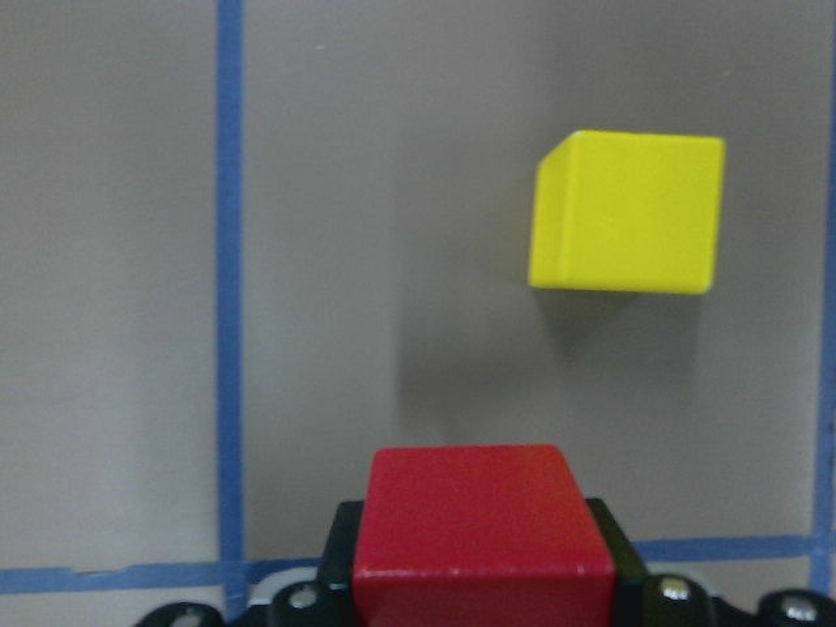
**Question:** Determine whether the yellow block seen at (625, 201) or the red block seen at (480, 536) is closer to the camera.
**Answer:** The red block.

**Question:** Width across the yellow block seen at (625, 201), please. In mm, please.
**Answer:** 62 millimetres.

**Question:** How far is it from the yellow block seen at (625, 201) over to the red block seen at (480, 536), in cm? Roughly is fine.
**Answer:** 12 centimetres.

